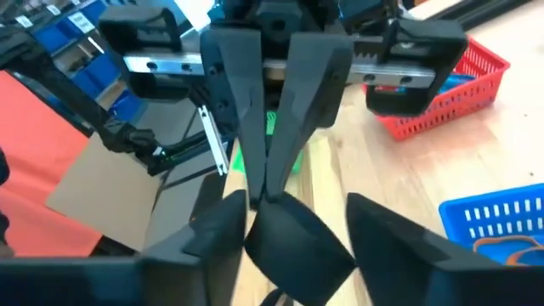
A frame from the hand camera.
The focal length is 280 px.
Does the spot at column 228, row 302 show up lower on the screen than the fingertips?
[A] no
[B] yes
B
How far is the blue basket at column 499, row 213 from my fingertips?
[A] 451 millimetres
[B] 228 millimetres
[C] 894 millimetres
B
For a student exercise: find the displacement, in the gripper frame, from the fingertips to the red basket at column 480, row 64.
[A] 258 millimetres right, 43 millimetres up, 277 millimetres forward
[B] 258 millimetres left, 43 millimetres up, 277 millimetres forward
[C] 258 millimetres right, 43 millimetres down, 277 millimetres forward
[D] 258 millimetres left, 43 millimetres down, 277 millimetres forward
A
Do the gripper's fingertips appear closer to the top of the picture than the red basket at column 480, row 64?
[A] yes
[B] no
B
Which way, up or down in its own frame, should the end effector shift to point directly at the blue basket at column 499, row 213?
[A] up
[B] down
B
